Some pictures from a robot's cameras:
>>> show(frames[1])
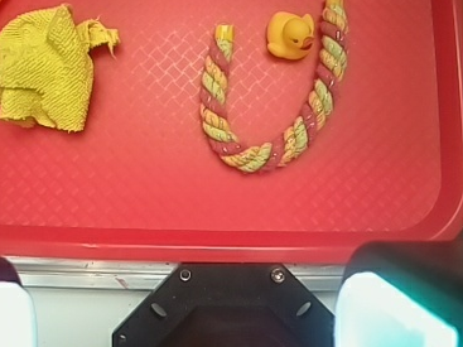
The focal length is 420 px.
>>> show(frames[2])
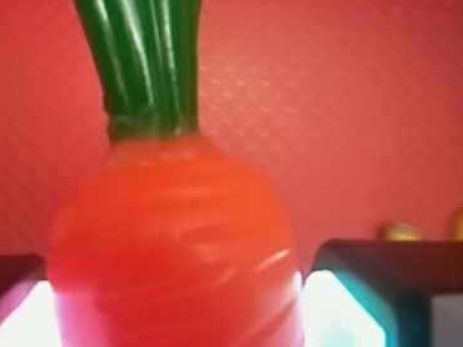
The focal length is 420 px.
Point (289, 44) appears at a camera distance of 189 mm.
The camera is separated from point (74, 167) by 181 mm.
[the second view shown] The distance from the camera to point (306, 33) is 190 mm.
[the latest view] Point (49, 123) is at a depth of 177 mm.
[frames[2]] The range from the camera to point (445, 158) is 209 mm.
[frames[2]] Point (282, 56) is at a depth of 189 mm.
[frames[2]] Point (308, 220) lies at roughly 202 mm from the camera.
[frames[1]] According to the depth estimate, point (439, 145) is 313 mm from the camera.
